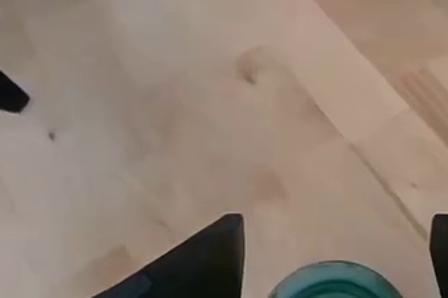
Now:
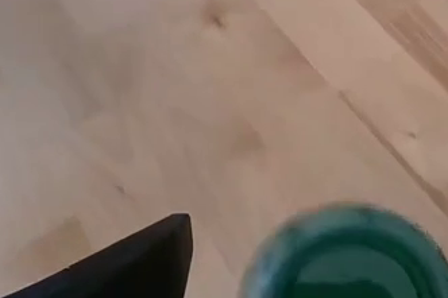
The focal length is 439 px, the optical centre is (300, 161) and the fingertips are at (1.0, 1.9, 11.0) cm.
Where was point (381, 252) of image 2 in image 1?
out of view
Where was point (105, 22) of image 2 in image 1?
[155, 76]
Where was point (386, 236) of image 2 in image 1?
[363, 287]
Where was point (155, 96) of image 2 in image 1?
[194, 143]
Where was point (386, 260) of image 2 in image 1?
out of view
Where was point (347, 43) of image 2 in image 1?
[360, 101]
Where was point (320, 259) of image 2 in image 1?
out of view
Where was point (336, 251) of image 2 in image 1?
[327, 295]
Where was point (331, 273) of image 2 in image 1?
out of view
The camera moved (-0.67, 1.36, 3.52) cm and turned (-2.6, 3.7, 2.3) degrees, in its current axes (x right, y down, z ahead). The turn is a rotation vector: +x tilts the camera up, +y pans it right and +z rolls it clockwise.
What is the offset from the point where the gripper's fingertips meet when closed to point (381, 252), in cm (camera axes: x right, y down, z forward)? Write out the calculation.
Match in image 1: out of view, so can't triangulate
Estimated depth ≈ 9.0 cm
Right of the camera = (x - centre x) * depth / focal length = (381 - 300) * 9.0 / 439 = 1.7 cm
Down from the camera = (y - centre y) * depth / focal length = (252 - 161) * 9.0 / 439 = 1.9 cm
Offset = (right, down, depth) - fingertips = (1.7, 1.9, 9.0) - (1.0, 1.9, 11.0) = (0.7, 0.0, -2.0) cm
Between the fingers? yes
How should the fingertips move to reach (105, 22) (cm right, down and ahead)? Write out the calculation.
Match in image 1: (155, 76)
Lens distortion: small
Without the rotation = (155, 76) rotated by (2.6, -3.7, -2.3) degrees = (117, 59)
Shift in y = 59 - 22 = 37 px
Pixels from centre = 59 - 161 = -102 px
Depth = (focal length * move down - pixels from centre * move ahead) / shift = (439 * 1.36 - (-102) * 3.52) / 37 = (597.04 - (-359.04)) / 37 = 956.08 / 37 = 25.8 cm
Right of the camera = (x - centre x) * depth / focal length = (105 - 300) * 25.8 / 439 = -11.5 cm
Down from the camera = (y - centre y) * depth / focal length = (22 - 161) * 25.8 / 439 = -8.2 cm
Offset = (right, down, depth) - fingertips = (-11.5, -8.2, 25.8) - (1.0, 1.9, 11.0) = (-12.5, -10.1, 14.8) cm
Between the fingers? no
